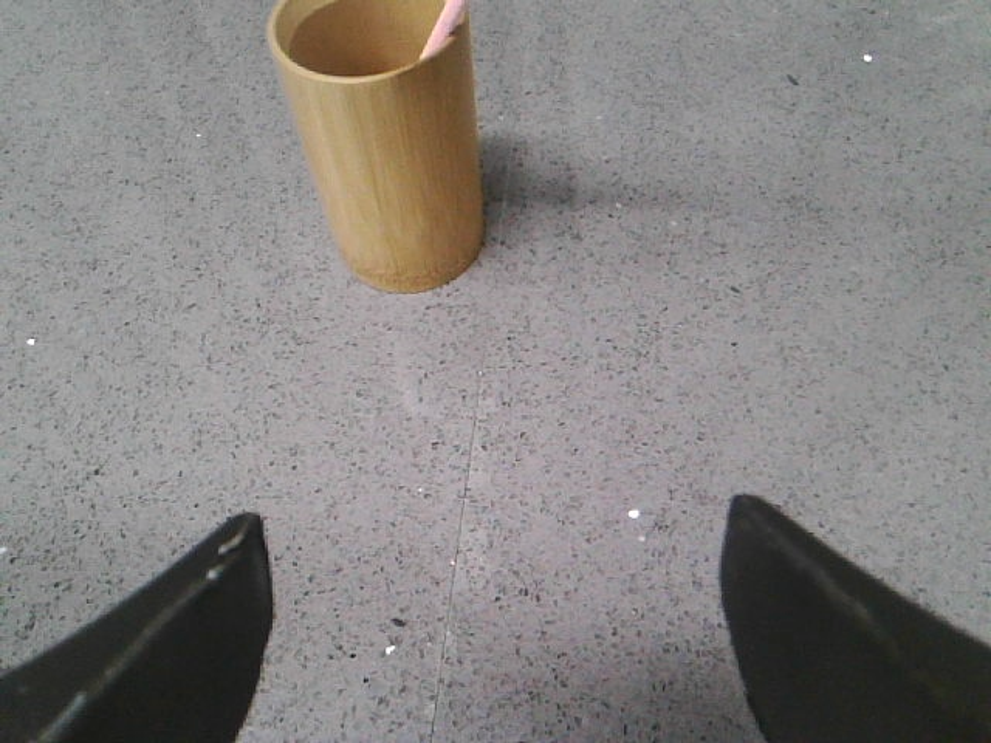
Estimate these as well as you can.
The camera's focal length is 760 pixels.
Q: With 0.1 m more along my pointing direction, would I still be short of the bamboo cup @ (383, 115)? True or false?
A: true
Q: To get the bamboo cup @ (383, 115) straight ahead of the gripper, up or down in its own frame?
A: up
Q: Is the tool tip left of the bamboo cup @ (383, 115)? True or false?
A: false
